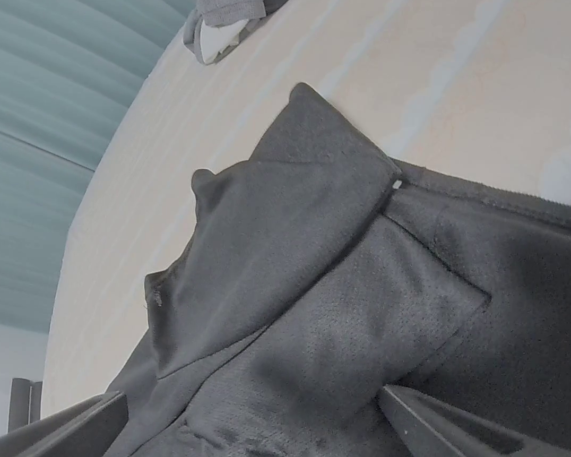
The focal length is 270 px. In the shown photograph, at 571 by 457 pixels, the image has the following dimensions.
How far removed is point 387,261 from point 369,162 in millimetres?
44

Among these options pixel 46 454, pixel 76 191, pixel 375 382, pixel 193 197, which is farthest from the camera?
pixel 76 191

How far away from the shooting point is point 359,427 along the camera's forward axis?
0.090 metres

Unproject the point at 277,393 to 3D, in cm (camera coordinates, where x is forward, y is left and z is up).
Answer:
(11.2, 0.2, -7.4)

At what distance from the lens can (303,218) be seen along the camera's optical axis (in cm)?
13.5

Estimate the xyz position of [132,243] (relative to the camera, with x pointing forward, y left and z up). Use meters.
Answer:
(0.354, 0.216, -0.019)

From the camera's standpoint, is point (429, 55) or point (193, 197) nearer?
point (429, 55)

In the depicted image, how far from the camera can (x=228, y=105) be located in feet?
0.947

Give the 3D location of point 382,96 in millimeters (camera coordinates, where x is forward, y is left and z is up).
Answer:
(154, -58, 78)

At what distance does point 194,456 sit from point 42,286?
2.467 metres

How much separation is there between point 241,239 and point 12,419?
240.1cm

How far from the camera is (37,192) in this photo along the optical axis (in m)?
1.324

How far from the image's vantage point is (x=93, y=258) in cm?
54.6

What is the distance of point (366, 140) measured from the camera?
135 mm

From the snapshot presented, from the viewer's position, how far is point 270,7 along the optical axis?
308mm

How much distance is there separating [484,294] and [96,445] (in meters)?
0.133

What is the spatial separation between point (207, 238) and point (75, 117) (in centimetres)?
164.7

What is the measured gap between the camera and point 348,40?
0.637 feet

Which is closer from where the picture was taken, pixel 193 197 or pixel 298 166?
pixel 298 166

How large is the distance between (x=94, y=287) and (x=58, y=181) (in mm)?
1439

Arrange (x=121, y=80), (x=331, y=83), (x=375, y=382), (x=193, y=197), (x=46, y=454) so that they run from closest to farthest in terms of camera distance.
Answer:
(x=46, y=454)
(x=375, y=382)
(x=331, y=83)
(x=193, y=197)
(x=121, y=80)

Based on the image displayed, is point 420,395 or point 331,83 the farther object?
point 331,83

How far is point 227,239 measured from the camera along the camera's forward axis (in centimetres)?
17.6
